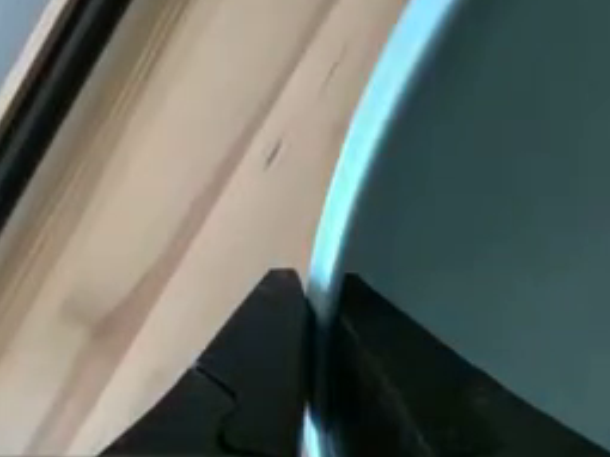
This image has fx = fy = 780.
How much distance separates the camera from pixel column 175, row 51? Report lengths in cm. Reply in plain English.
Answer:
From the lens, pixel column 175, row 51 is about 36.9 centimeters away.
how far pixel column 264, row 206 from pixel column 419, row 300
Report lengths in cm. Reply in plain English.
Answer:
The distance of pixel column 264, row 206 from pixel column 419, row 300 is about 24.0 centimeters.
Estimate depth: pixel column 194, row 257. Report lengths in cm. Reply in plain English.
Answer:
Pixel column 194, row 257 appears at a camera distance of 35.9 centimeters.
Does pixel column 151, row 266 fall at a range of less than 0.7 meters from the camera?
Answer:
Yes.
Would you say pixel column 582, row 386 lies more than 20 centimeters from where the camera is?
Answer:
No.
